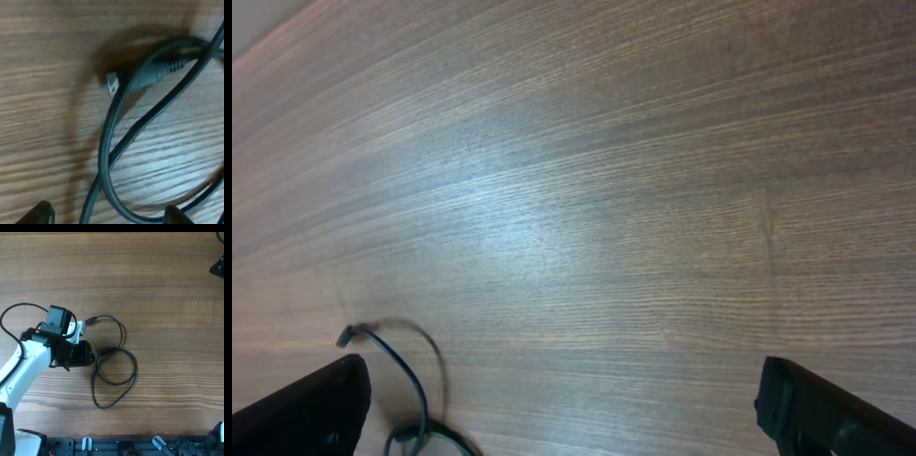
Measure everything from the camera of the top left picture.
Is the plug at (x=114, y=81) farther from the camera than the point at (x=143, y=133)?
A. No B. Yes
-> A. No
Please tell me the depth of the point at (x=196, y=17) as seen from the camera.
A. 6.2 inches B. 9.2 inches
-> A. 6.2 inches
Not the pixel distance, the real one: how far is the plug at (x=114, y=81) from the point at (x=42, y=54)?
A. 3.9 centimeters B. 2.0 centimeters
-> A. 3.9 centimeters
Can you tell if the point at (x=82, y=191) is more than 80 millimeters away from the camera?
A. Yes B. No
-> A. Yes
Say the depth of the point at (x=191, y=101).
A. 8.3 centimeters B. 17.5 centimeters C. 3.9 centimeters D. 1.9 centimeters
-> B. 17.5 centimeters
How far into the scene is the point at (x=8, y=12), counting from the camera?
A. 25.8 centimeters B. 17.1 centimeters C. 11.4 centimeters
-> C. 11.4 centimeters
